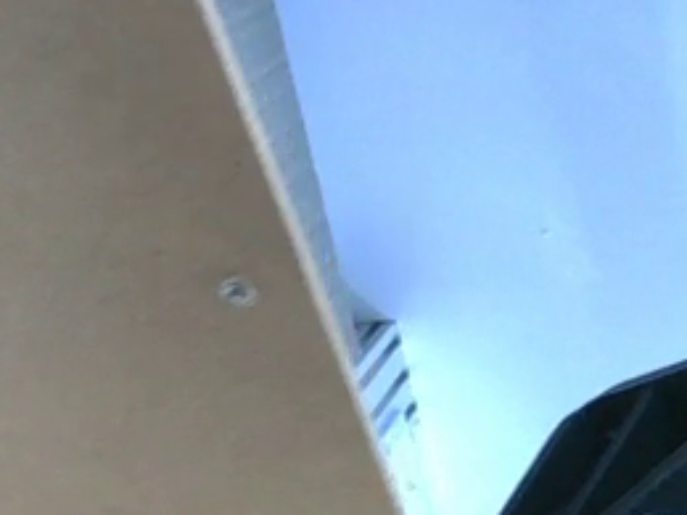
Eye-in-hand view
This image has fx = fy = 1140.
The point at (479,112) and the point at (680,437): which is further from the camera? -> point at (479,112)
Give me the range from the camera to the point at (529,104). Give it in millimetres. -> 765
How far is the point at (342,310) from me, looking through this camera in millimetres? -> 824
Estimate the distance between the camera and the point at (400,51). Give it in millimetres. -> 779
Is the point at (368,252) nearer to the point the photo was taken from than the point at (643,62)? Reply YES or NO. -> NO
Find the distance between the point at (643,62) and the point at (680,437). Give it in millimetres. -> 543
